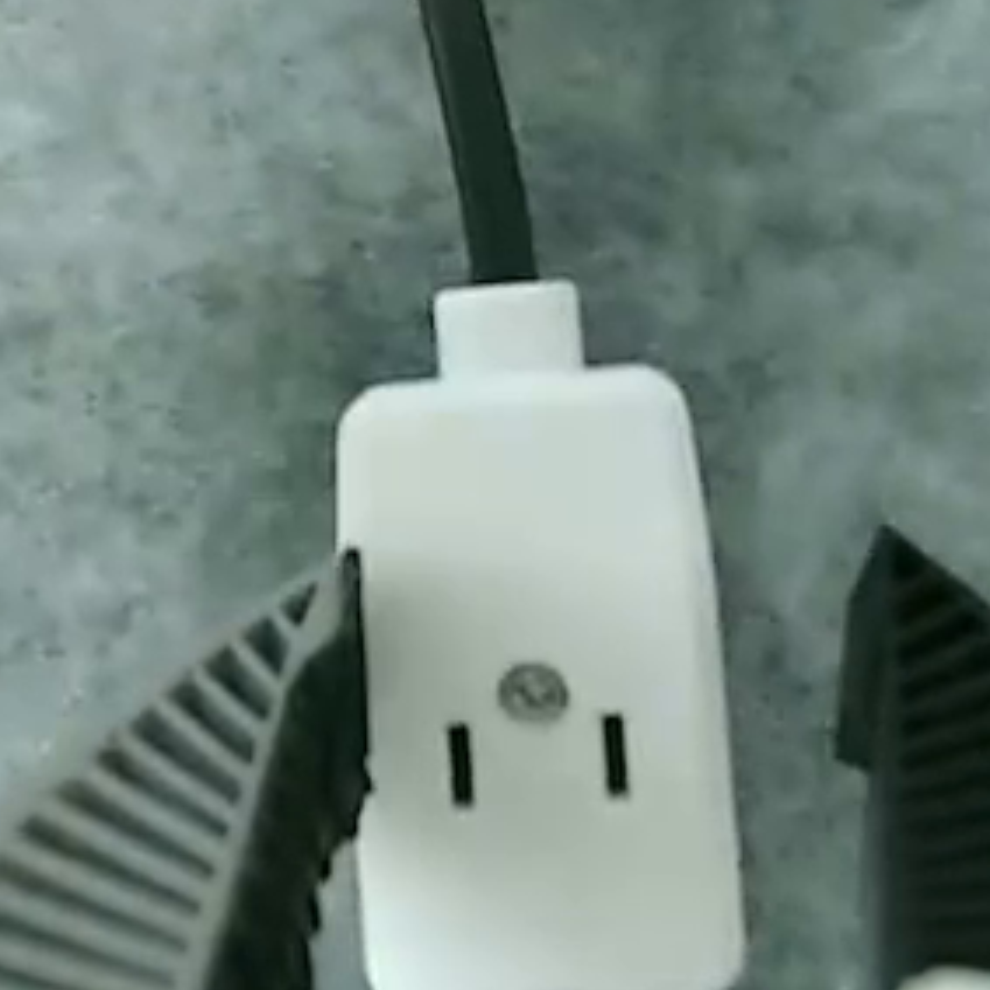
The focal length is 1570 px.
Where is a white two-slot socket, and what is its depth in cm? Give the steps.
Pixel: (550, 851)
Edge pixels: (367, 661), (720, 636)
Size in pixels = sqrt((720 - 367)^2 + (661 - 636)^2) = 354 px
Real size ≈ 2.7 cm
Distance = focal length * real size / size in pixels = 1570 * 2.7 / 354 = 12.0 cm
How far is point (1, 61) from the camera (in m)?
0.145
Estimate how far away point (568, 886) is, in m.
0.117
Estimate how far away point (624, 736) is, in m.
0.118
